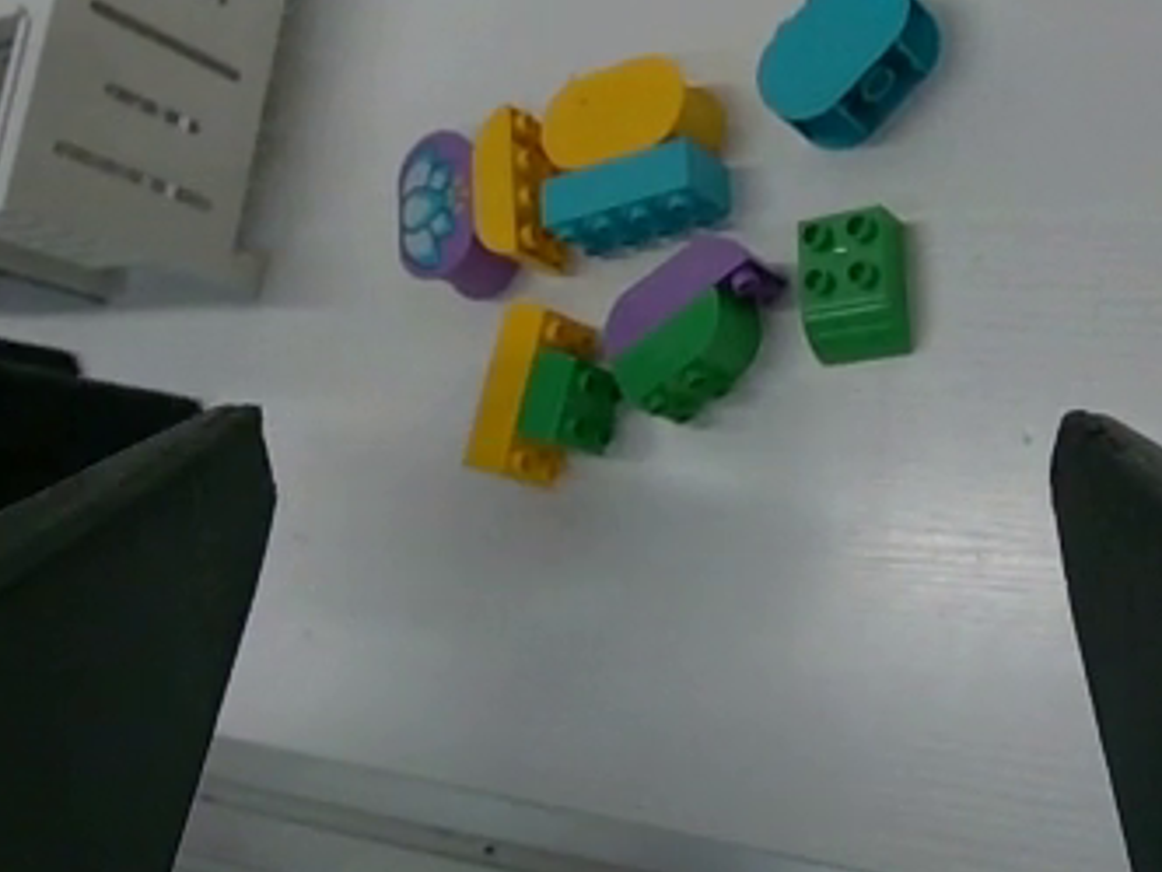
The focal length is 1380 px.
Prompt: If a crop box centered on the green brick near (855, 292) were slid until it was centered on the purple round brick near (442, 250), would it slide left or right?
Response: left

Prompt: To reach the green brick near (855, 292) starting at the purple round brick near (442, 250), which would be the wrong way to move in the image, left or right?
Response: left

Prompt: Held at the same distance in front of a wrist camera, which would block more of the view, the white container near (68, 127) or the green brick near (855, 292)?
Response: the white container

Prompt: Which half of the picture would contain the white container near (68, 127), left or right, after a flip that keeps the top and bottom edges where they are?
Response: right

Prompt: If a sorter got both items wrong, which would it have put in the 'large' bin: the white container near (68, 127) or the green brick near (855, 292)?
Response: the green brick

